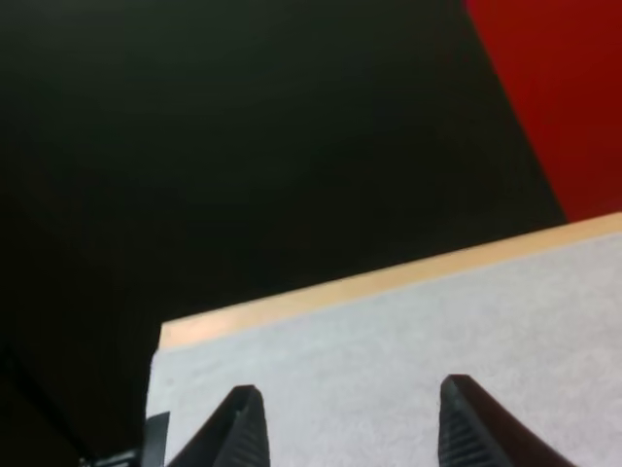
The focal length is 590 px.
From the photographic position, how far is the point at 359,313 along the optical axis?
25.93 inches

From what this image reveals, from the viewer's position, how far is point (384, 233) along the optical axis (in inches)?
40.62

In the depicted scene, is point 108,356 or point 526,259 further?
point 108,356

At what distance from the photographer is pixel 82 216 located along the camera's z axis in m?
0.930

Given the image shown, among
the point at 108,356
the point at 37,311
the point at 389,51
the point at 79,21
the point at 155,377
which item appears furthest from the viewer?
the point at 108,356

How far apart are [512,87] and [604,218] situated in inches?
11.57

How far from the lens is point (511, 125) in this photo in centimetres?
94.0

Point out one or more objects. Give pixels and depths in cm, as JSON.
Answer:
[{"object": "wooden table", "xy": [389, 277], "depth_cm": 69.7}]

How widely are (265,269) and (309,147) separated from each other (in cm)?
24.6

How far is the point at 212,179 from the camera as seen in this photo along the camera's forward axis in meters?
0.921

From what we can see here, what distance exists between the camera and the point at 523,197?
1.033m

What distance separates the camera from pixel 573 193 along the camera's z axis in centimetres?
104.3

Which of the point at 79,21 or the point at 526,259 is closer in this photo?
the point at 526,259

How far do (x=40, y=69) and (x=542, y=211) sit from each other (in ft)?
2.727

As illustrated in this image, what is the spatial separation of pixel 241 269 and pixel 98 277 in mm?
235

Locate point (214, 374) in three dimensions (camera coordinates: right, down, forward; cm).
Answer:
(-11.6, 13.9, 63.5)

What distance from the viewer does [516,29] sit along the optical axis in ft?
2.765

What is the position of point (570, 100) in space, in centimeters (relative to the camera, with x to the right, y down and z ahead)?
(38.5, -22.3, 92.8)
